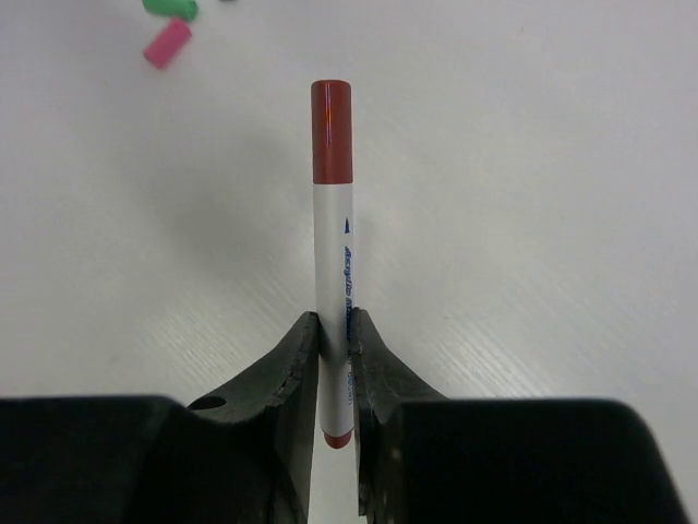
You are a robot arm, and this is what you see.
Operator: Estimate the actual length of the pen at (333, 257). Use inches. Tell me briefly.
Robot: Lengthwise, the pen at (333, 257) comes in at around 4.7 inches.
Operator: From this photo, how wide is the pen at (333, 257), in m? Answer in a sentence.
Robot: The real width of the pen at (333, 257) is roughly 0.012 metres.
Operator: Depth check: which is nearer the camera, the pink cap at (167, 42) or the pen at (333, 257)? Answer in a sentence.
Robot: Of the pink cap at (167, 42) and the pen at (333, 257), the one in front from the camera's view is the pen.
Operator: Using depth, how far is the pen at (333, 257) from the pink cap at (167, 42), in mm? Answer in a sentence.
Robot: The distance of the pen at (333, 257) from the pink cap at (167, 42) is about 195 millimetres.
